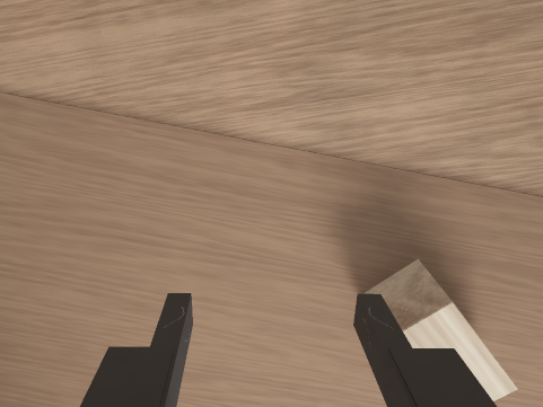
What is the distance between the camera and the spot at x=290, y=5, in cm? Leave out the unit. 18.5
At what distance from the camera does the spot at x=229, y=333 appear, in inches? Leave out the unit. 9.5
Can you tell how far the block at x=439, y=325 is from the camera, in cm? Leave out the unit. 19.1
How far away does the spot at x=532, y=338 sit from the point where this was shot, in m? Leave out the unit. 0.248
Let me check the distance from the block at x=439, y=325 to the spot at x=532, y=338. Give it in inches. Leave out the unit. 3.9
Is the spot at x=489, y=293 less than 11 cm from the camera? No
